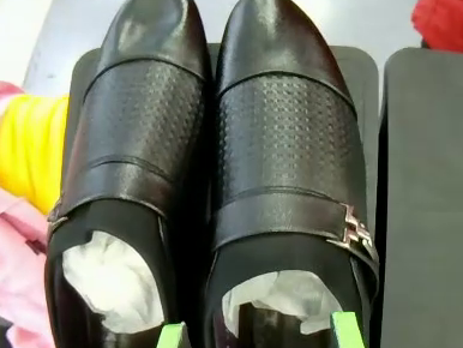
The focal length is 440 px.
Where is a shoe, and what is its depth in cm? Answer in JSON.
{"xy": [295, 253], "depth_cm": 17.8}
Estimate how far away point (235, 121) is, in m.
0.221
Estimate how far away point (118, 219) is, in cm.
18.2
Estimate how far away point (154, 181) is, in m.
0.196
